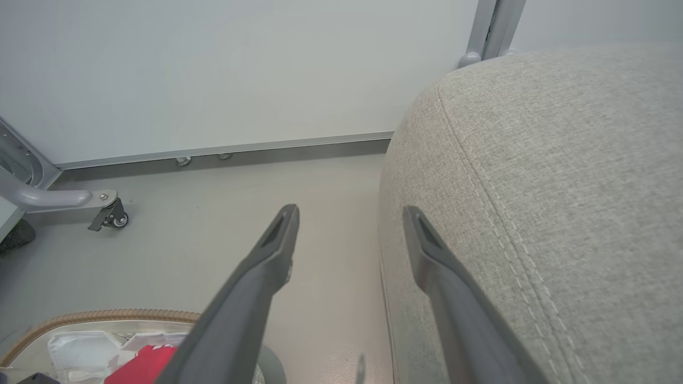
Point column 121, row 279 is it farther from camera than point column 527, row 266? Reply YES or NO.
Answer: YES
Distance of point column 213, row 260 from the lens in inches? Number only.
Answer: 19.4
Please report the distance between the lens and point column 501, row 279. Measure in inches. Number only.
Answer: 4.7
